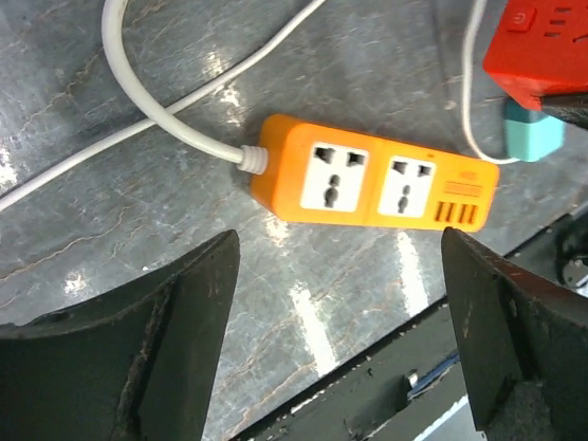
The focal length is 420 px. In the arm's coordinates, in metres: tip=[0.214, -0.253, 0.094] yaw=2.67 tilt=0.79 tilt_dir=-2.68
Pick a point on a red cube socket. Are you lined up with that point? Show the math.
Red cube socket: at (579, 31)
Going straight down, the gripper lands at: (277, 199)
Offset right in the image: about 0.131 m
Offset up in the image: about 0.077 m
Image right, in the arm's axes = (cos(yaw), sin(yaw)) = (cos(2.67), sin(2.67)) = (-0.891, 0.454)
Image up, in the arm's axes = (-sin(yaw), cos(yaw)) = (-0.454, -0.891)
Move = offset right * image right + offset up * image up = 0.131 * (-0.891, 0.454) + 0.077 * (-0.454, -0.891) = (-0.152, -0.009) m
New position = tip + move = (0.214, -0.253) + (-0.152, -0.009) = (0.062, -0.262) m
Distance to move = sqrt((-0.152)^2 + (-0.009)^2) = 0.152 m
Lined up (within 0.02 m)? 0.152 >= 0.02, so no
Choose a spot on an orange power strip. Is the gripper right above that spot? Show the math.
Orange power strip: at (330, 176)
Going straight down, the gripper lands at: (277, 199)
Offset right in the image: about 0.029 m
Offset up in the image: about 0.008 m
Image right, in the arm's axes = (cos(yaw), sin(yaw)) = (cos(2.67), sin(2.67)) = (-0.891, 0.454)
Image up, in the arm's axes = (-sin(yaw), cos(yaw)) = (-0.454, -0.891)
Move = offset right * image right + offset up * image up = 0.029 * (-0.891, 0.454) + 0.008 * (-0.454, -0.891) = (-0.029, 0.006) m
New position = tip + move = (0.214, -0.253) + (-0.029, 0.006) = (0.185, -0.247) m
Distance to move = sqrt((-0.029)^2 + 0.006^2) = 0.030 m
Lined up (within 0.02 m)? 0.030 >= 0.02, so no
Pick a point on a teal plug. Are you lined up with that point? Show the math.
Teal plug: at (534, 133)
Going straight down, the gripper lands at: (277, 199)
Offset right in the image: about 0.200 m
Offset up in the image: about 0.015 m
Image right, in the arm's axes = (cos(yaw), sin(yaw)) = (cos(2.67), sin(2.67)) = (-0.891, 0.454)
Image up, in the arm's axes = (-sin(yaw), cos(yaw)) = (-0.454, -0.891)
Move = offset right * image right + offset up * image up = 0.200 * (-0.891, 0.454) + 0.015 * (-0.454, -0.891) = (-0.185, 0.077) m
New position = tip + move = (0.214, -0.253) + (-0.185, 0.077) = (0.029, -0.176) m
Distance to move = sqrt((-0.185)^2 + 0.077^2) = 0.200 m
Lined up (within 0.02 m)? 0.200 >= 0.02, so no
